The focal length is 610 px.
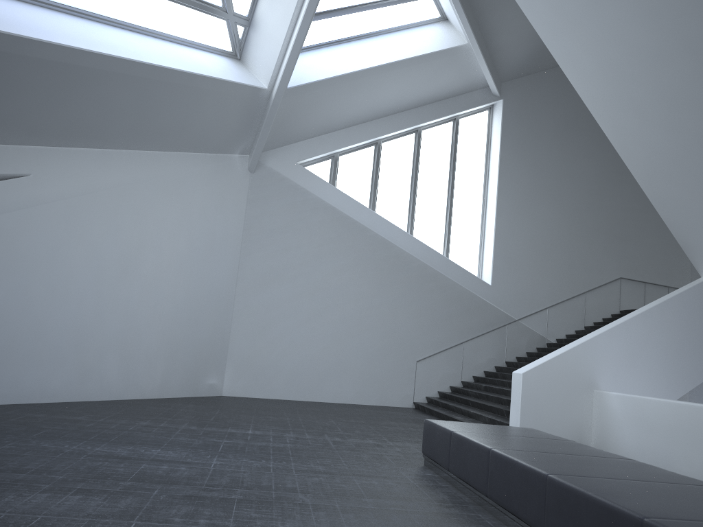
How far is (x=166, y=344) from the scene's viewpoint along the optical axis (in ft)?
41.9

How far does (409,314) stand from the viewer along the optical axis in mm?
16895

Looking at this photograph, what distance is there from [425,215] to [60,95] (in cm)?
1094

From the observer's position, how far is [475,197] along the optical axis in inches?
745

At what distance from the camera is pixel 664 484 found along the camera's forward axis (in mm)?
4540

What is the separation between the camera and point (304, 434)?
9397 millimetres

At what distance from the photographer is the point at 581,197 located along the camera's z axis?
19.9m

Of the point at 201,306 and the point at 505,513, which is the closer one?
the point at 505,513

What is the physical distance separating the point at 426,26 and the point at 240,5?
228 inches

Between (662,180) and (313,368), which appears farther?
(313,368)

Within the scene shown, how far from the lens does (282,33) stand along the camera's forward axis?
12.7m

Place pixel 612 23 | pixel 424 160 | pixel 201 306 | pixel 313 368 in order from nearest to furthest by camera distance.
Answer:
pixel 612 23 → pixel 201 306 → pixel 313 368 → pixel 424 160

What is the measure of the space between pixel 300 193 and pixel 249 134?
2.13 meters

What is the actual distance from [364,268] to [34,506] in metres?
12.5

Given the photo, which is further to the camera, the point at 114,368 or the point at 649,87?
the point at 114,368

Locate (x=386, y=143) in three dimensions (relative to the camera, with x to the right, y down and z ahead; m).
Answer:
(1.01, -3.51, 17.82)

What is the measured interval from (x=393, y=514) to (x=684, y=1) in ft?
23.9

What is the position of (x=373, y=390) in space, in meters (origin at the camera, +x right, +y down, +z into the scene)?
(0.60, 3.40, 16.25)

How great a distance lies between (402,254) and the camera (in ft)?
55.7

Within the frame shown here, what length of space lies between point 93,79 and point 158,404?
5904mm

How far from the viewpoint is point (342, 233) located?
16307mm

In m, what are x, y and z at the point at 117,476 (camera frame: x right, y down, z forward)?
(-2.12, 1.93, 5.53)

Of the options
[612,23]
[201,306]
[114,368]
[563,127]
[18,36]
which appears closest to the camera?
[18,36]
